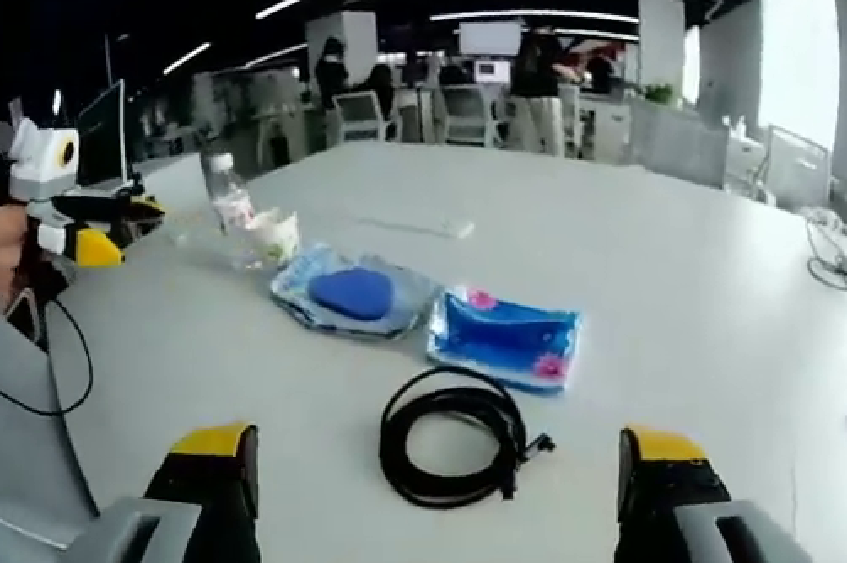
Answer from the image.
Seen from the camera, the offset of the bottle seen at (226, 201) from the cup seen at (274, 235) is 0.08 m to the left, 0.05 m up and 0.00 m back.
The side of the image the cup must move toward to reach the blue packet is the right.
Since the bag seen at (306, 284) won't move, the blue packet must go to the left in the image to meet it.
